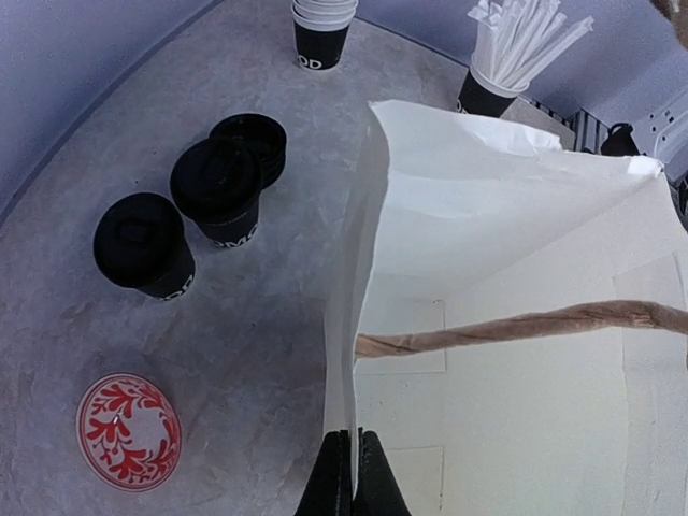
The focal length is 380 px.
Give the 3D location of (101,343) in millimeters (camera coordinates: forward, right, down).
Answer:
(364, -277, 96)

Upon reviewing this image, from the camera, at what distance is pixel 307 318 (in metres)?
0.408

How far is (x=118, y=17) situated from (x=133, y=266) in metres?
0.452

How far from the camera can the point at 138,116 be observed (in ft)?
1.561

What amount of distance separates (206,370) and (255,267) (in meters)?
0.127

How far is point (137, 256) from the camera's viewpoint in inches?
11.25

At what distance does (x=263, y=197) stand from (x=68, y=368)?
1.043 ft

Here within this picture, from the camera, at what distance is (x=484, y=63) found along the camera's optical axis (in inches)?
16.53

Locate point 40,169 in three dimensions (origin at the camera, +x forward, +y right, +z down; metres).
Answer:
(0.428, -0.454, -0.133)

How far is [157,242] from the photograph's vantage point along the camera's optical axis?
11.48 inches

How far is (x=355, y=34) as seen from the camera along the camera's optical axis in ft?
1.929

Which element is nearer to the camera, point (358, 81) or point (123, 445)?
point (123, 445)

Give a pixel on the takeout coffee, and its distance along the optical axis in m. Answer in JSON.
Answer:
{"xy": [220, 194], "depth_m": 0.315}

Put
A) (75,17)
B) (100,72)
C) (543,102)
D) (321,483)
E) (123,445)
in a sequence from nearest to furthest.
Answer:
(321,483) → (123,445) → (75,17) → (100,72) → (543,102)

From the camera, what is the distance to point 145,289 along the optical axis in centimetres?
31.5

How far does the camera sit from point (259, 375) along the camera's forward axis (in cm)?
37.9

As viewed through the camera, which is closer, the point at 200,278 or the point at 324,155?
the point at 200,278

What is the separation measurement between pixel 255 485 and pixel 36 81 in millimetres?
591
